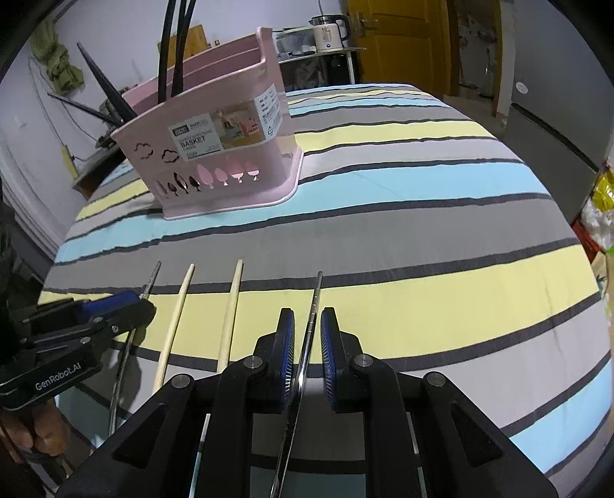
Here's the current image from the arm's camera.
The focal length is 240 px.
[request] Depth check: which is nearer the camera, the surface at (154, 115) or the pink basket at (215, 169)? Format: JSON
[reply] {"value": "surface at (154, 115)"}
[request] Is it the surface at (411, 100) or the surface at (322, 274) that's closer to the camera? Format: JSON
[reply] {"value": "surface at (322, 274)"}
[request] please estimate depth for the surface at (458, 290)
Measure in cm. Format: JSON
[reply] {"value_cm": 11.2}
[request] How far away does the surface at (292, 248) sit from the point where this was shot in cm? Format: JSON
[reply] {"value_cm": 15.4}
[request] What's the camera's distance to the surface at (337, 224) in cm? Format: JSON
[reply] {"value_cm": 15.7}
